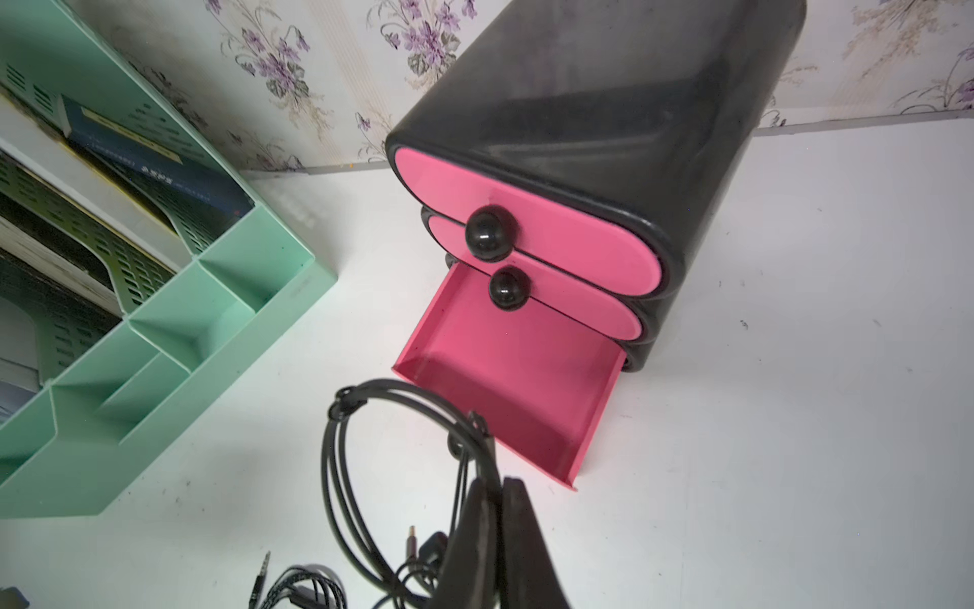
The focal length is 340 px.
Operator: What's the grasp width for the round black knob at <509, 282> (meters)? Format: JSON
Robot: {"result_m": 0.029}
